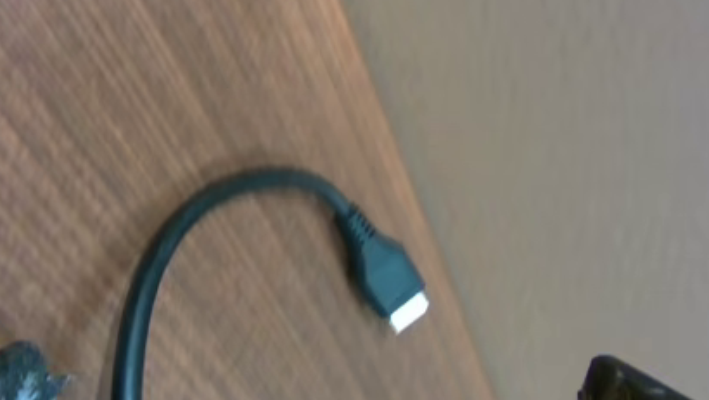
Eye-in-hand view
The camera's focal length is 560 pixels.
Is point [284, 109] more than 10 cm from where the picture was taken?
Yes
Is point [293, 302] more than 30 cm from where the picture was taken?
No
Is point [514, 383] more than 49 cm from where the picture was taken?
No
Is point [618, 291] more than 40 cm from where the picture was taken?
No
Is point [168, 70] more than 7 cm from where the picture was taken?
Yes
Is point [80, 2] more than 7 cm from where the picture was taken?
Yes
